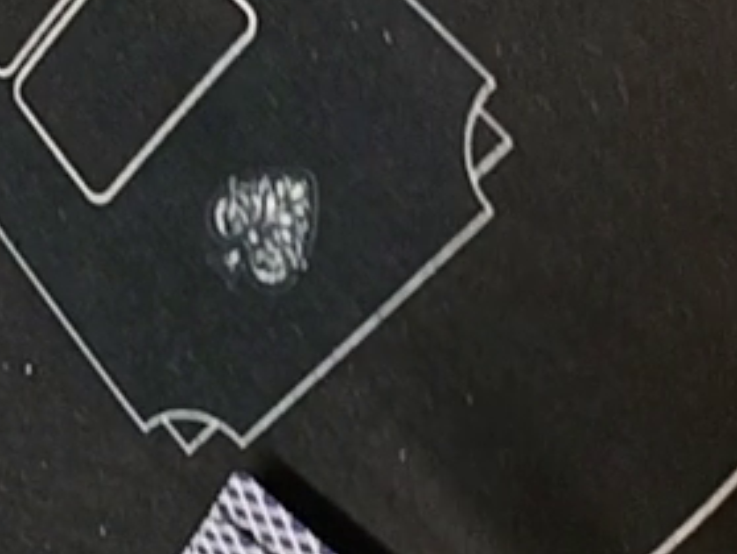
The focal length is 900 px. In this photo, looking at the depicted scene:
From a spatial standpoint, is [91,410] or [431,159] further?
[91,410]

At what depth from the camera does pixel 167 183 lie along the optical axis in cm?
15.3

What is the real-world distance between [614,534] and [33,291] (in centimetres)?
11.4

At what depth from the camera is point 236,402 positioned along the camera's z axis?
15.1cm

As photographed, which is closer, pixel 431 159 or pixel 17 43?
pixel 431 159

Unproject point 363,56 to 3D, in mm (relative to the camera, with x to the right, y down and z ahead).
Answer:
(-1, -35, 140)

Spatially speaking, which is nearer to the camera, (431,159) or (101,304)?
(431,159)

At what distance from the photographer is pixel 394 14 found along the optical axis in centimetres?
13.8

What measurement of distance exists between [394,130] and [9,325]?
0.283 feet

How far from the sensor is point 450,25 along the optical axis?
13.5 cm

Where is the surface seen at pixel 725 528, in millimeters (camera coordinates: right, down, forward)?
(54, 38, 126)

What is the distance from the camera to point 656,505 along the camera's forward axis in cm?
12.9

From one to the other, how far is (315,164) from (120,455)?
0.065 metres

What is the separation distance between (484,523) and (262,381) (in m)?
0.044

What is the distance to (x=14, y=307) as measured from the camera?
0.166 metres

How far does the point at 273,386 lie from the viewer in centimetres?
14.9

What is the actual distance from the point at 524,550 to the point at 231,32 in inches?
3.86

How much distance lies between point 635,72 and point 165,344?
0.298 feet

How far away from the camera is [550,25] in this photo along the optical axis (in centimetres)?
13.0

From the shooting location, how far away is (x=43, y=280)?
0.163 metres

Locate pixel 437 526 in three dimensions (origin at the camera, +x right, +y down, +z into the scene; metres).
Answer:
(0.011, 0.040, 0.141)
